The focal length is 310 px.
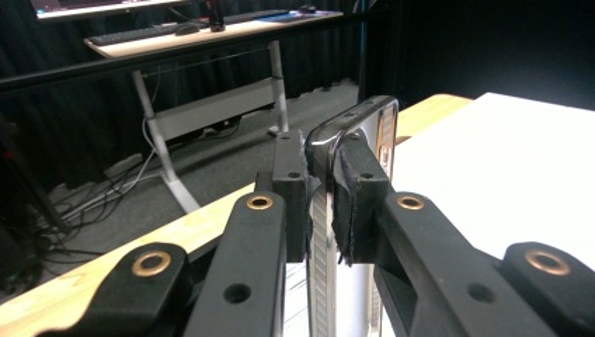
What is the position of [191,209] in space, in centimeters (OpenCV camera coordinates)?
(-49.4, 19.1, 142.3)

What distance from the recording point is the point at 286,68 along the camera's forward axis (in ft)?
7.719

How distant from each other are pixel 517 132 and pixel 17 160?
1414 mm

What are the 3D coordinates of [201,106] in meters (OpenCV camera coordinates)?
(-0.511, -0.336, 1.622)

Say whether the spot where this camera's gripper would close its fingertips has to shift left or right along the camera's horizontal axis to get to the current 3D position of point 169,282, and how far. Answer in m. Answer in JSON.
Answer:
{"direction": "left", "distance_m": 0.034}

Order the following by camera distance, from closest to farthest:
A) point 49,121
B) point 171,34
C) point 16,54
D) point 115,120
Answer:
point 171,34
point 16,54
point 49,121
point 115,120

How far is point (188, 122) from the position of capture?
1.618m

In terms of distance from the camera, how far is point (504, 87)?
1.172m

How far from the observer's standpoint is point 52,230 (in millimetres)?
1365

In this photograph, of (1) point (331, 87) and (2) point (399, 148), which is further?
(1) point (331, 87)

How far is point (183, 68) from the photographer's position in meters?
1.752

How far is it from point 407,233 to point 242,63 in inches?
82.38

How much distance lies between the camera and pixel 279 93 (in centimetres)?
180.9

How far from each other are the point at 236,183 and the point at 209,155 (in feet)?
1.276

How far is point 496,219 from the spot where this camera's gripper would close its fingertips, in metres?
0.279

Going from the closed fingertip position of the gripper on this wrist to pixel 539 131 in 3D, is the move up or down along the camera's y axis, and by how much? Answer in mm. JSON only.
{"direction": "up", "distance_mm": 58}

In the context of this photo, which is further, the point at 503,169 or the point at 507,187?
the point at 503,169

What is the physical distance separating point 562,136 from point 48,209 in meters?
1.551

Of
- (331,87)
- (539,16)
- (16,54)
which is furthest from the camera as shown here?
(331,87)

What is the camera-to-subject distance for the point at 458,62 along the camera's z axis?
1297mm

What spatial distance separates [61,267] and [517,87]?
1912 mm

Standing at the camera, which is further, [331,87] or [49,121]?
[331,87]

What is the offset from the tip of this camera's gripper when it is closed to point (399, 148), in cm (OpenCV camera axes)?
(13.9, -3.2, 33.3)

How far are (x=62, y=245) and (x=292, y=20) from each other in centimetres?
138.3

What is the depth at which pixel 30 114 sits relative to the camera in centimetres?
146.5

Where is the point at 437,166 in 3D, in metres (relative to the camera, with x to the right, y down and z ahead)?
(0.183, -0.003, 0.397)

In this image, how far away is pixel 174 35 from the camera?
117.8 centimetres
